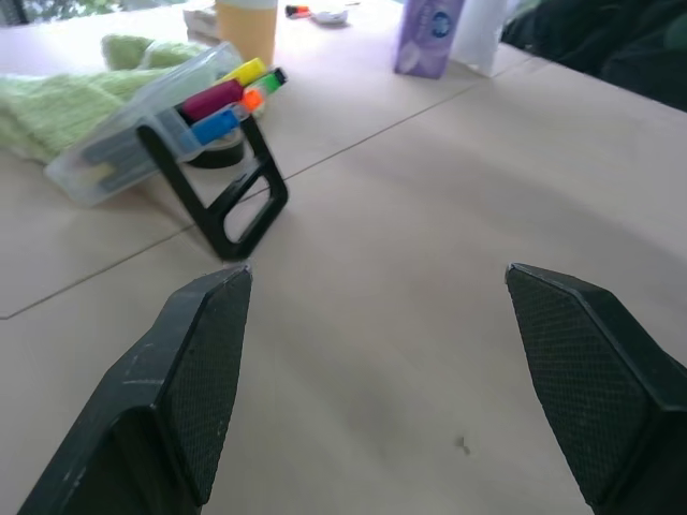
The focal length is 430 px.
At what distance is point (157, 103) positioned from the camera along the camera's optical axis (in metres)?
0.212

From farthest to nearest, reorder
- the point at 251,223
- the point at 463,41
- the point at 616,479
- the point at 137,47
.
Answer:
the point at 463,41
the point at 137,47
the point at 251,223
the point at 616,479

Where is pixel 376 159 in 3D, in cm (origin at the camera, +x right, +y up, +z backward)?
(2.8, 8.4, -35.9)

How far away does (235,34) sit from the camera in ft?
1.410

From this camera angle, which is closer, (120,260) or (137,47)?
(120,260)

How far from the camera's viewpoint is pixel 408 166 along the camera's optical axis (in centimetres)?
35.6

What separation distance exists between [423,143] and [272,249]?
200 mm

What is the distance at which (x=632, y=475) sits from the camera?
61 mm

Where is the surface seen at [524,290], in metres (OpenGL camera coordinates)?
(0.041, -0.007, -0.096)

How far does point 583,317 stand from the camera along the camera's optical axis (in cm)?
7.1

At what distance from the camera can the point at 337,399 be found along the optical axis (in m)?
0.195

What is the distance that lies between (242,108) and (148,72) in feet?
0.551

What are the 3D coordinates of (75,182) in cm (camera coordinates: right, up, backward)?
(-16.1, 4.5, -25.2)

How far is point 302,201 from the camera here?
304 millimetres

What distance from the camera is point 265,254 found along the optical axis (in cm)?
25.7

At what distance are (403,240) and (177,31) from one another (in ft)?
1.229

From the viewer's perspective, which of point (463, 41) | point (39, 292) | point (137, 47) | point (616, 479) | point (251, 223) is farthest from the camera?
point (463, 41)

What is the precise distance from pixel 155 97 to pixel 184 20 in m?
0.343

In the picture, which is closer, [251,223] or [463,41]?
[251,223]

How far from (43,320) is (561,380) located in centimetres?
22.4

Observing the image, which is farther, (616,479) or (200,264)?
(200,264)

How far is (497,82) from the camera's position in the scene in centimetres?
52.2

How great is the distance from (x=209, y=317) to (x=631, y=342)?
69mm
